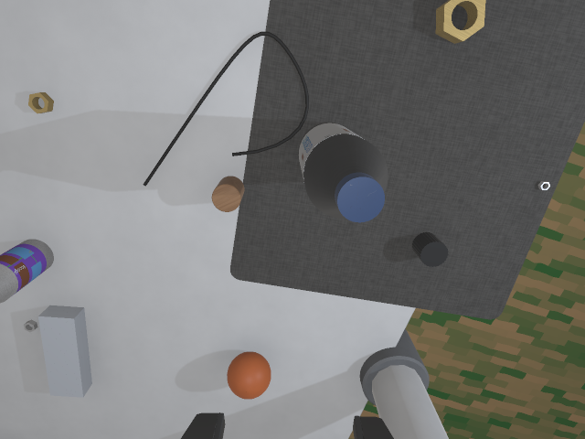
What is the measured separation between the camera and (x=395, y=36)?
1.245 ft

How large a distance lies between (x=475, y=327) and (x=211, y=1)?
151.1cm

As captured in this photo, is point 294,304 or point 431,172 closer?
point 431,172

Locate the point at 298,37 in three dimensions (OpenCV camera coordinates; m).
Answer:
(0.006, -0.184, 0.378)

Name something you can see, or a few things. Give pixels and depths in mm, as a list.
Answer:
- bottle (337, 164): 262 mm
- cap (430, 249): 426 mm
- nut (471, 25): 364 mm
- cylinder (228, 194): 388 mm
- ball (249, 375): 454 mm

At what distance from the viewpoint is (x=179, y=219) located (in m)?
0.439

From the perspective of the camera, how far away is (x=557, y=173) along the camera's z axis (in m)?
0.431

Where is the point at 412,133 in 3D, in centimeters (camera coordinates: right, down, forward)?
(13.2, -9.4, 41.2)

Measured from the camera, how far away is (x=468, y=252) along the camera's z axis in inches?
18.17

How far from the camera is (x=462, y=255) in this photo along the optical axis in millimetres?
462

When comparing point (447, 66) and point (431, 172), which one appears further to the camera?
point (431, 172)

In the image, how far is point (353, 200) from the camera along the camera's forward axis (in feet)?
0.775

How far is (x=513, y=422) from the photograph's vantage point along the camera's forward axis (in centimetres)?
164.4

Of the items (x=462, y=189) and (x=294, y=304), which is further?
(x=294, y=304)

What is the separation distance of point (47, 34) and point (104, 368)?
1.350ft

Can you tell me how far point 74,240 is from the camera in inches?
17.50

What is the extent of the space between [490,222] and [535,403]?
161.5 cm

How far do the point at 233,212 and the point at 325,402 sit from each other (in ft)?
1.016
